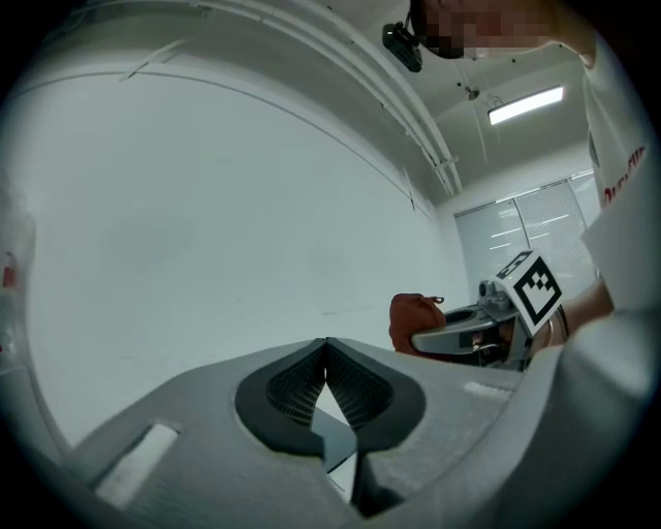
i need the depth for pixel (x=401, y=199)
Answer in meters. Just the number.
1.438
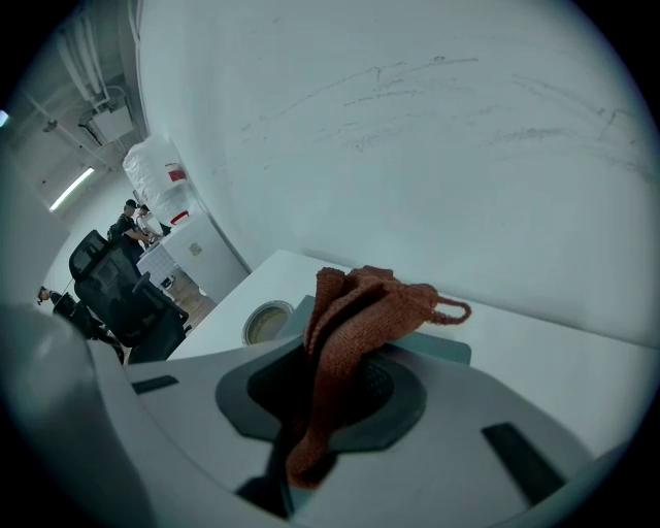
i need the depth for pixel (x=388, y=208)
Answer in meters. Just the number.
0.135
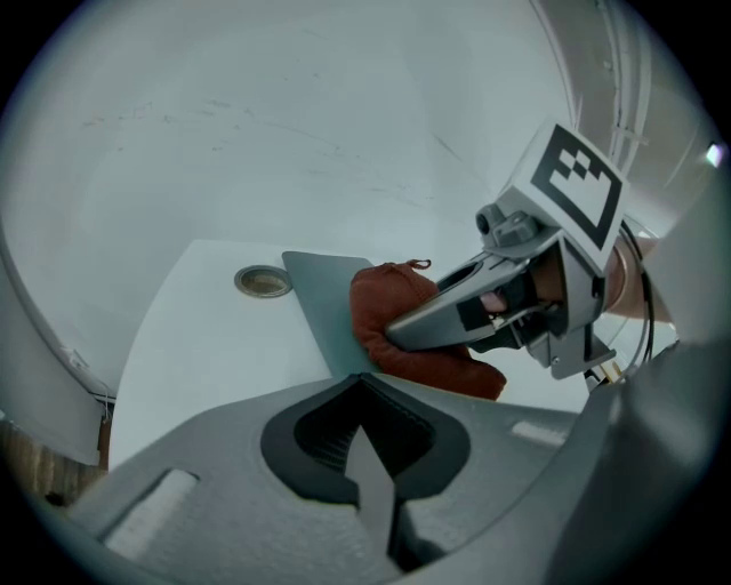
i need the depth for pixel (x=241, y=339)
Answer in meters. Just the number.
0.112
